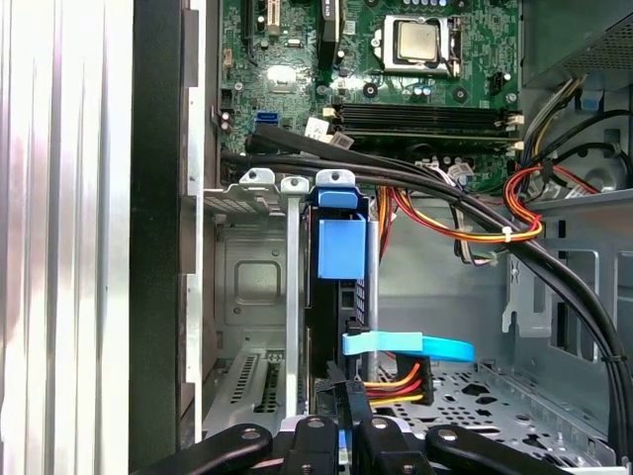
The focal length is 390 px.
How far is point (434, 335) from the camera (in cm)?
33.4
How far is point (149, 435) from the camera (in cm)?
15.0
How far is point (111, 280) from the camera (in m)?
0.321
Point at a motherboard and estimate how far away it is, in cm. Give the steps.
Position in the image: (413, 78)
Edges: (221, 95), (517, 95)
Span in the image = 517 - 221 = 296 px
True span ≈ 24.1 cm
Distance from the camera = focal length * true span / span in the image = 390 * 24.1 / 296 = 31.8 cm
